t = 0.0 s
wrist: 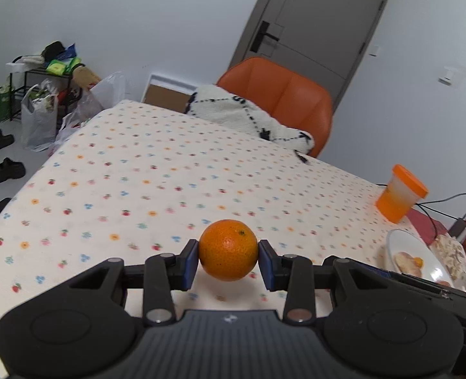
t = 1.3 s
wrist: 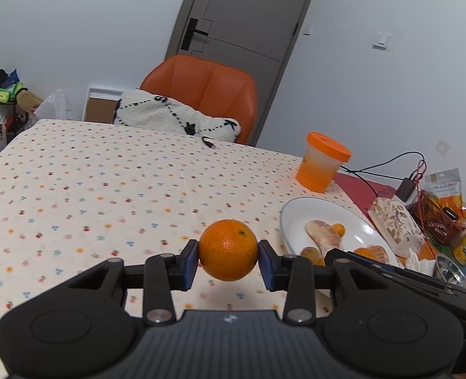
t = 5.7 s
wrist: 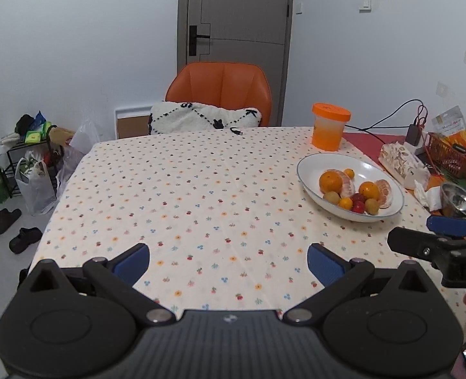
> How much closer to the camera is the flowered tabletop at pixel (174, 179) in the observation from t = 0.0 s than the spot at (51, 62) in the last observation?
35.9 inches
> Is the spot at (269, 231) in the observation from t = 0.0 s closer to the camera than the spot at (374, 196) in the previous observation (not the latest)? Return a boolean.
True
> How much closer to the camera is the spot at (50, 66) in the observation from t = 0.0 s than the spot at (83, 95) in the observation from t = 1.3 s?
10.8 inches
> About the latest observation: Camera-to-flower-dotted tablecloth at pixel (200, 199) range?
Around 15.0 inches
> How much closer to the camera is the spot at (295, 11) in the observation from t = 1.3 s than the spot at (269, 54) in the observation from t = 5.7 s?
10.6 inches
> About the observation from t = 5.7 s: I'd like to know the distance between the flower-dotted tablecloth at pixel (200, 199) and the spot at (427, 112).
Around 38.3 inches
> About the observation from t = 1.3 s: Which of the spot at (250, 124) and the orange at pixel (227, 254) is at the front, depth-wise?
The orange at pixel (227, 254)
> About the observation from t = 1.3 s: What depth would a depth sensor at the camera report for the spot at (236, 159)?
Around 19.6 inches
